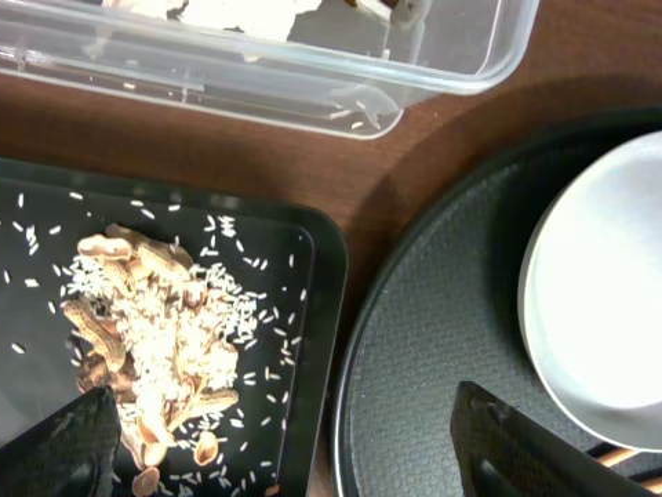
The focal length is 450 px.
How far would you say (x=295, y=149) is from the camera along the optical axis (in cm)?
25.1

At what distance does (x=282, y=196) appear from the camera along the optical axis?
0.252 meters

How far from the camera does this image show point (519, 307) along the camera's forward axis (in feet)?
0.871

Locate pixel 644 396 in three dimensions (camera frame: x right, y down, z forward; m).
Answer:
(0.197, 0.094, 0.299)

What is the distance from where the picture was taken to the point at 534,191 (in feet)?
0.907

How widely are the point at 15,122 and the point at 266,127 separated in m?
0.134

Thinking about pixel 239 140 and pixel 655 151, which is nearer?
pixel 239 140

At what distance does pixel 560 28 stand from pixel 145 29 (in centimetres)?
24.5

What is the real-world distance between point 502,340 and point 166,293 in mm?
199

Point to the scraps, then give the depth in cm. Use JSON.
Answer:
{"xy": [157, 332], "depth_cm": 22.4}

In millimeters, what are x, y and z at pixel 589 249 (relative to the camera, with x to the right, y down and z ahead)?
(155, 0, 283)

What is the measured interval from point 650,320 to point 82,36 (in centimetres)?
35.4

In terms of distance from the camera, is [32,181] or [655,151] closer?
[32,181]

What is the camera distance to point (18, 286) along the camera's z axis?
0.739ft

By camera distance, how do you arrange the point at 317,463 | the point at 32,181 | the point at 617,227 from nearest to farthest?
the point at 32,181 → the point at 317,463 → the point at 617,227

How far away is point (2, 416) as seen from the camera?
22.8 cm

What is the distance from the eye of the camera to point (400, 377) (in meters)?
0.269

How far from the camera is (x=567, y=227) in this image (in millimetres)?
277

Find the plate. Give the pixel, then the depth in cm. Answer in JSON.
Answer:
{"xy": [633, 278], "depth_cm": 29.1}
